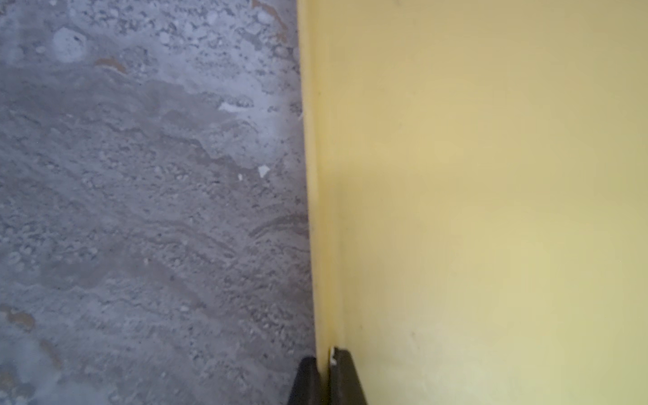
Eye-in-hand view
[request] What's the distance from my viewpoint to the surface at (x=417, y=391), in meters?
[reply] 0.096 m
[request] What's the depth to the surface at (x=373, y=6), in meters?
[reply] 0.090 m
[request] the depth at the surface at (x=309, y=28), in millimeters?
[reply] 89 mm
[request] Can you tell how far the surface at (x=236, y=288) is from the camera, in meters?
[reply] 0.099 m
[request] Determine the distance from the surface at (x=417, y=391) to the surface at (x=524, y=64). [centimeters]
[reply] 10.0 cm
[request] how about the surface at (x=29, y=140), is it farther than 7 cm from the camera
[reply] yes
